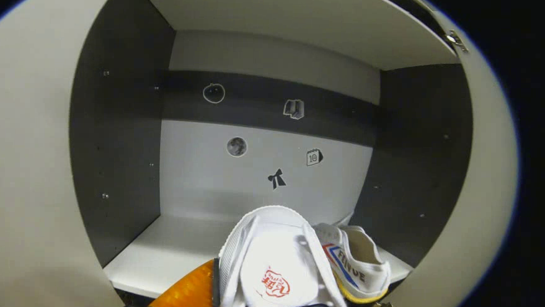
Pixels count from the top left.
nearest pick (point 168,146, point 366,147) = point 168,146
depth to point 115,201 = 17.2cm
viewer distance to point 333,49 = 35.3cm
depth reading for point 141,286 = 13.2cm
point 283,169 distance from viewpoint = 40.5cm
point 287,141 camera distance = 39.0cm
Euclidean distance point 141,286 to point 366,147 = 49.8cm
